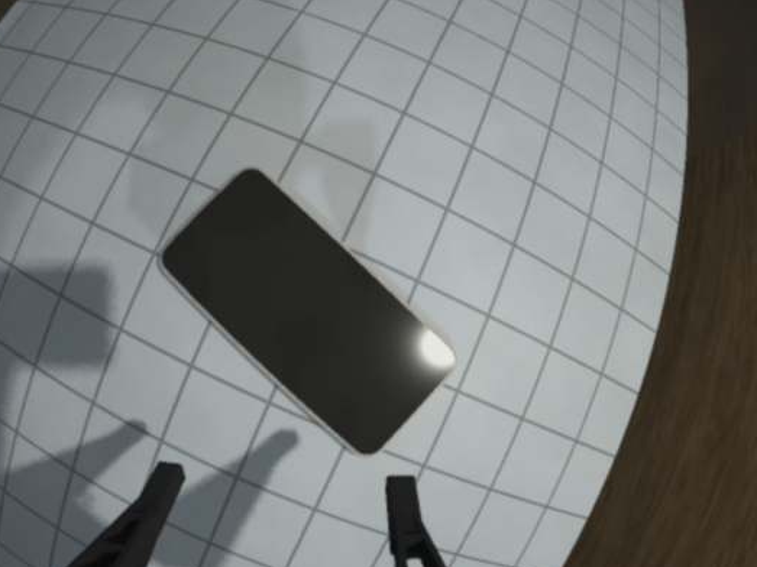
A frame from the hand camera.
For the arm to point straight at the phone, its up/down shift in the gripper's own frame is 0.9 in up.
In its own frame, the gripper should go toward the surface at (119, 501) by 3.9 in to the left and 2.6 in down.
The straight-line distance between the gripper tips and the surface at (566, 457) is 6.8 in.
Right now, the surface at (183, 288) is 4.2 in from the gripper tips.
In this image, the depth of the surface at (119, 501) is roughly 7.2 in.
